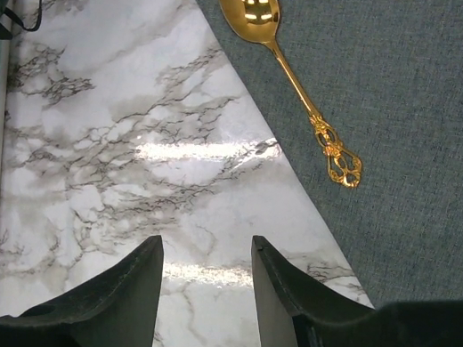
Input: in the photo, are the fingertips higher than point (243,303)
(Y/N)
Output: Y
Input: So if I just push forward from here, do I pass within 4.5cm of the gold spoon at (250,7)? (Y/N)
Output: Y
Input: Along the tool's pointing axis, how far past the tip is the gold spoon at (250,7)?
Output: 21.5cm
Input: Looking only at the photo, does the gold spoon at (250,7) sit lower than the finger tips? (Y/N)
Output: N
